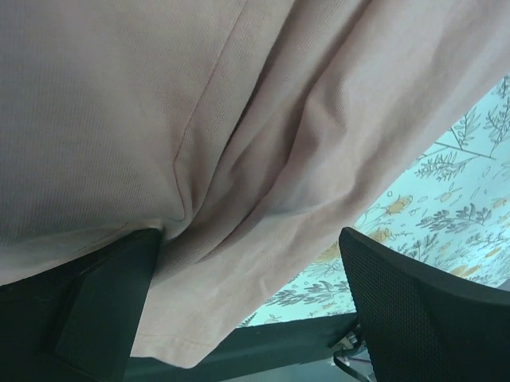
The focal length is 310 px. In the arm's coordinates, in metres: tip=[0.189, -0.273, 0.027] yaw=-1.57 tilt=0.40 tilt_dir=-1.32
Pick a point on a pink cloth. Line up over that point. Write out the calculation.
Pink cloth: at (241, 126)
Going straight down, the gripper lands at: (241, 223)
Gap right in the image ≈ 0.005 m
Gap up in the image ≈ 0.047 m
Image right, in the arm's axes = (cos(yaw), sin(yaw)) = (cos(-1.57), sin(-1.57)) = (0.001, -1.000)
Image up, in the arm's axes = (-sin(yaw), cos(yaw)) = (1.000, 0.001)
Move = gap right × image right + gap up × image up = 0.005 × (0.001, -1.000) + 0.047 × (1.000, 0.001) = (0.047, -0.005) m
Target = tip + move = (0.189, -0.273) + (0.047, -0.005) = (0.236, -0.278) m
Distance to move = √(0.047² + (-0.005)²) = 0.047 m
Lined up before the move (within 0.02 m)? 0.047 ≥ 0.02, so no
